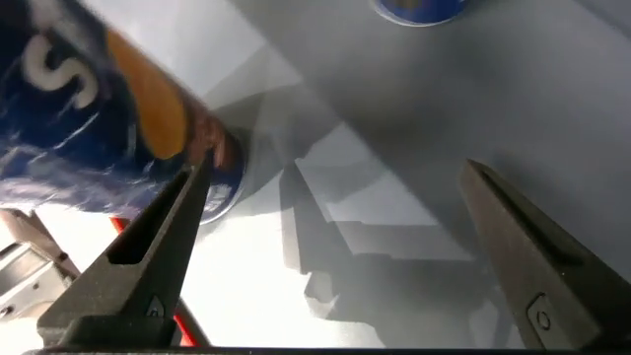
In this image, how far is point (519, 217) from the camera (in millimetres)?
89

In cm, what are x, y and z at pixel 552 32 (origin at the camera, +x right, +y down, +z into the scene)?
(15.2, -9.2, 20.4)

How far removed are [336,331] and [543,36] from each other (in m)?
0.224

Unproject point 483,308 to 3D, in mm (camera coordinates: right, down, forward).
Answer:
(94, 73, 177)

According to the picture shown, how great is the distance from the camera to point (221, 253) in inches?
8.04

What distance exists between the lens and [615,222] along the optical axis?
0.178 metres

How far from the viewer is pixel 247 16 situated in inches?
9.36

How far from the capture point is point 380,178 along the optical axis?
0.200 meters

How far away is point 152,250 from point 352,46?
193 mm

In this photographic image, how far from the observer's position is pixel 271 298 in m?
0.193

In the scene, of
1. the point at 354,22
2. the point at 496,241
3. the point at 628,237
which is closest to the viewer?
the point at 496,241

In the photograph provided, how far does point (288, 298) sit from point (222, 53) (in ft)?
0.578

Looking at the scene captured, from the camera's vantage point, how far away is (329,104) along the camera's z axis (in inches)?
8.49

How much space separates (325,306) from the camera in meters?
0.187

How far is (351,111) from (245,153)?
7.6 cm

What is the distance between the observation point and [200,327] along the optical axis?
19.7 cm

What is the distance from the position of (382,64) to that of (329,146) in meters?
0.068

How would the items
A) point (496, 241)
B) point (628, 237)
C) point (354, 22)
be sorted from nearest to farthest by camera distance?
point (496, 241), point (628, 237), point (354, 22)

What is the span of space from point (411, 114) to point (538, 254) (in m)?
0.143

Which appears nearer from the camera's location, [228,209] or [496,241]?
[496,241]

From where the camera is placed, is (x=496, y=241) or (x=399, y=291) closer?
(x=496, y=241)

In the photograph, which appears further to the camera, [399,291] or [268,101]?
[268,101]

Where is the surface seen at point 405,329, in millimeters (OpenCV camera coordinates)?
(51, 86, 179)
